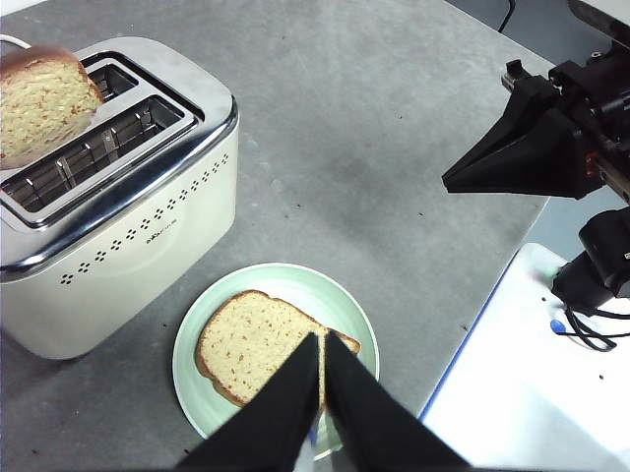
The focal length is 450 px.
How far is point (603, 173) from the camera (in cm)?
27.9
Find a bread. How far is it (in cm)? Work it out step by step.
Location: (49, 98)
Endpoints: (51, 45), (51, 150)
Size in the image = 150 - 45 = 105 px
Physical size ≈ 7.7 cm
Distance from the camera = focal length · physical size / size in the image = 450 · 7.7 / 105 = 33.0 cm
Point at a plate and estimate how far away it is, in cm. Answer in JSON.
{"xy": [311, 290], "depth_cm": 51.3}
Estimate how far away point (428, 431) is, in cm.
7.5
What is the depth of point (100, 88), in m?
0.400
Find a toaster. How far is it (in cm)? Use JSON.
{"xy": [114, 211], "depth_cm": 31.6}
